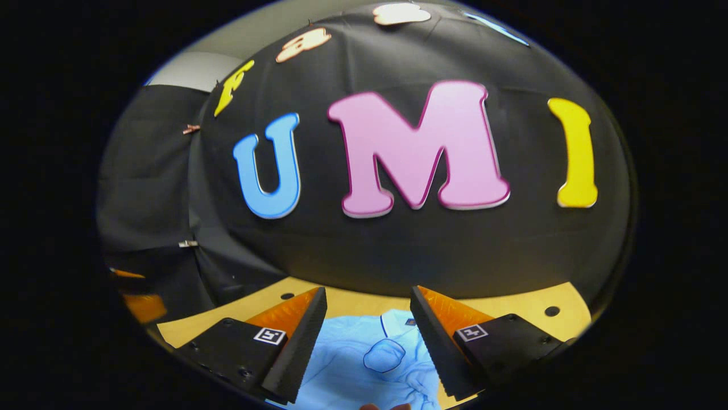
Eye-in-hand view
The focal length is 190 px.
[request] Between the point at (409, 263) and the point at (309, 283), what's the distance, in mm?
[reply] 436 mm.
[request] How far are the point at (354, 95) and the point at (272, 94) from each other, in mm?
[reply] 302 mm.
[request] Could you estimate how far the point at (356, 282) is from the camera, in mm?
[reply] 526 mm.
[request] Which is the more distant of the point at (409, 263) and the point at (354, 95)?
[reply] The point at (409, 263).
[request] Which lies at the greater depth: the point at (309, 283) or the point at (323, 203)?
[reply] The point at (309, 283).
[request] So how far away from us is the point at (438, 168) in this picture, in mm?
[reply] 324 mm.
